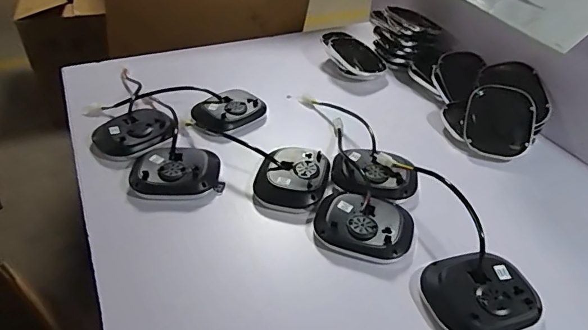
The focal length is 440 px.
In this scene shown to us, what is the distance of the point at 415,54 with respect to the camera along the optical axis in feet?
3.29

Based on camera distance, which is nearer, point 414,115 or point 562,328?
point 562,328

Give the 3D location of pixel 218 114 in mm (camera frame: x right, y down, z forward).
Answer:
(-139, -94, 814)

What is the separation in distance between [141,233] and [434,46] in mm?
742

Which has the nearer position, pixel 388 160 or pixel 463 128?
pixel 388 160

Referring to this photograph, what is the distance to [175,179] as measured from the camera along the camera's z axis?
68.0 centimetres

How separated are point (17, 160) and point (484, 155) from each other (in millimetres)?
1722

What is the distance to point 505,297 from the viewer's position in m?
0.53

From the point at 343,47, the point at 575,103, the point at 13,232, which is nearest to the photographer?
the point at 575,103

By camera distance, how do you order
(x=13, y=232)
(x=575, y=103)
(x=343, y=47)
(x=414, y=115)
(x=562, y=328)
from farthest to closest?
(x=13, y=232) > (x=343, y=47) > (x=414, y=115) > (x=575, y=103) > (x=562, y=328)

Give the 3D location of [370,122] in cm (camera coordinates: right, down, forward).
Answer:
(16.0, -8.9, 91.5)

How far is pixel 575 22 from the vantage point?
2.199 ft

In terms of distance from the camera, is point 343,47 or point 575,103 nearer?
point 575,103

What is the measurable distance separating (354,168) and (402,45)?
1.444ft

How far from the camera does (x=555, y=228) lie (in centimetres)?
72.2

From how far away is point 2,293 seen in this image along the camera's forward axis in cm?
80.8

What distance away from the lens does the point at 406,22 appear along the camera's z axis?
3.288 ft

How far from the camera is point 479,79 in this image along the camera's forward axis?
33.44 inches

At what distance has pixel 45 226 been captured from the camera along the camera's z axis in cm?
153.0

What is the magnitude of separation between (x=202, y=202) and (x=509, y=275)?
0.45m

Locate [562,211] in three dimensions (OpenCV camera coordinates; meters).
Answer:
(0.448, 0.078, 0.730)

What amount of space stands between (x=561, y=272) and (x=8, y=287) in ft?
3.15

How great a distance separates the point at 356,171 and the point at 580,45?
1.390 feet
